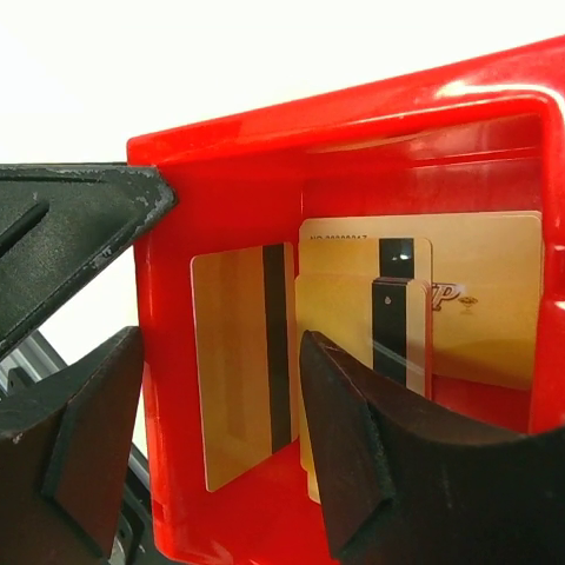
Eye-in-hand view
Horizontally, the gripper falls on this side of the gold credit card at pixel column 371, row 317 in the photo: left
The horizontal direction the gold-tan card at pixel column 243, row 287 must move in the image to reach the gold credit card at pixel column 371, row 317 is right.
